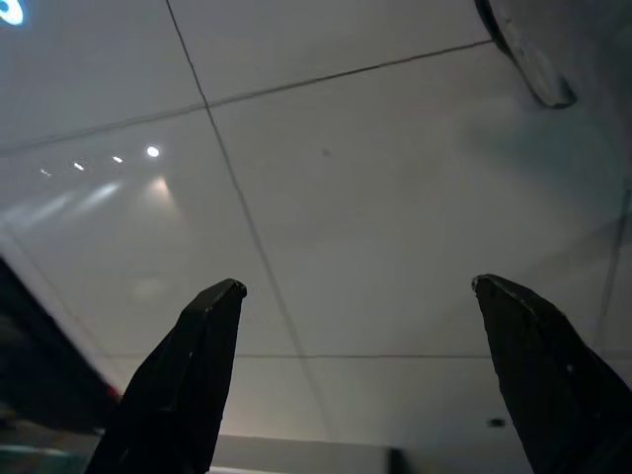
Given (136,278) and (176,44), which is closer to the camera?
(176,44)

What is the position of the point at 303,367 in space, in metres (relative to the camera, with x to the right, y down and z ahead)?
(-0.038, 0.318, 0.973)

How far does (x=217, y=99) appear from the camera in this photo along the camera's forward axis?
2.273 feet

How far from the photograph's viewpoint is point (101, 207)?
2.835ft

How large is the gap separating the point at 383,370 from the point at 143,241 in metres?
0.612

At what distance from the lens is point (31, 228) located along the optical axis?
0.924m

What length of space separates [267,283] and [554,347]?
0.812m

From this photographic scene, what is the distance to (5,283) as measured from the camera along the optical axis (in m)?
1.036

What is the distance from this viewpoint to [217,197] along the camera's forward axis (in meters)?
0.794

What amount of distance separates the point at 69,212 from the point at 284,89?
1.889ft

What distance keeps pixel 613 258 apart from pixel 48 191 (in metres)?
1.134

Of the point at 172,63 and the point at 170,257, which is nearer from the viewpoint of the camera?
the point at 172,63

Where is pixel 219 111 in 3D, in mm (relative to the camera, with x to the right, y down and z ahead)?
(-175, -219, 704)

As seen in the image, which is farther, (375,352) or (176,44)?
(375,352)

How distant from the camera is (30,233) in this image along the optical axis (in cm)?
93.1

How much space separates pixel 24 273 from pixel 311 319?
738 mm

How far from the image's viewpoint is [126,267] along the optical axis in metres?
0.920

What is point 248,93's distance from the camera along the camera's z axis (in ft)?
2.219

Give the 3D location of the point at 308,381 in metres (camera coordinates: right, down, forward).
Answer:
(-0.027, 0.361, 0.997)

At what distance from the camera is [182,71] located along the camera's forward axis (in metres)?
0.679

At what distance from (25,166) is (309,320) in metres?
0.699
